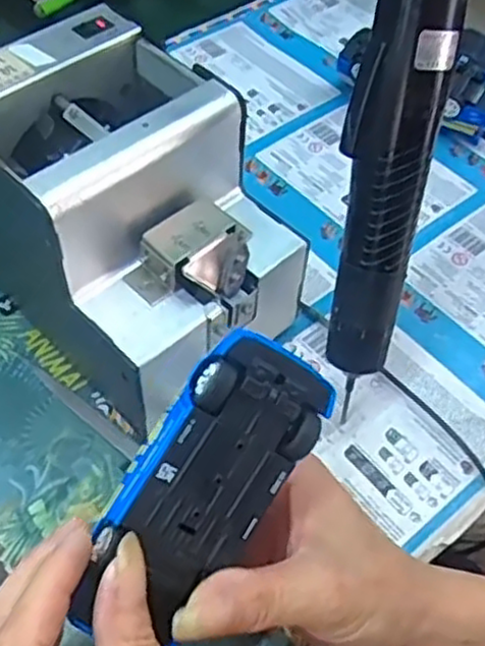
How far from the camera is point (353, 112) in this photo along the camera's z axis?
0.336 m

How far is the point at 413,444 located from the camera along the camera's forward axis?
1.396 feet

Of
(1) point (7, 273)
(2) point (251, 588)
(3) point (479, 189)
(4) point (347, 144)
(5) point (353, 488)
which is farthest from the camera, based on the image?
(3) point (479, 189)

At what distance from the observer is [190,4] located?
31.32 inches

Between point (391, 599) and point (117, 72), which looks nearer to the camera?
point (391, 599)

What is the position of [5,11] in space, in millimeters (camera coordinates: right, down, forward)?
(-217, -286, 656)

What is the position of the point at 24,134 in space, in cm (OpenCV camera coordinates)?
(-12.5, -10.8, 41.3)

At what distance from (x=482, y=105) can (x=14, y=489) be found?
43.6 cm

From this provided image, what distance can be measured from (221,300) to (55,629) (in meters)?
0.185

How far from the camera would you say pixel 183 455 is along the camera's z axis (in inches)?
10.89

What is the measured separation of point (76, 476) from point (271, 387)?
0.172 meters

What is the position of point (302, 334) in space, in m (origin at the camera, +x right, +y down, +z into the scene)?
(0.038, 0.007, 0.467)

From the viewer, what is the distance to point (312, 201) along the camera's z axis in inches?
21.23

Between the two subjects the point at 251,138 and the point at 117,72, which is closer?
the point at 117,72

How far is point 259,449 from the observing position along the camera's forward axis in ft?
0.929

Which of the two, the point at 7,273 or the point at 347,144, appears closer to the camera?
the point at 347,144

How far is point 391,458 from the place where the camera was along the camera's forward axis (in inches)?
16.60

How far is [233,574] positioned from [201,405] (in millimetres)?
65

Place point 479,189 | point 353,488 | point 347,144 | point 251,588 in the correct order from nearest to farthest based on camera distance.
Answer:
point 251,588
point 347,144
point 353,488
point 479,189

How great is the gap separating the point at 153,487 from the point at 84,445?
0.496ft

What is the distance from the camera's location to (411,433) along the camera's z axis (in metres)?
0.429

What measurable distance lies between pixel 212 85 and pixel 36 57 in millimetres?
97

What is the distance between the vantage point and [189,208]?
0.385 m
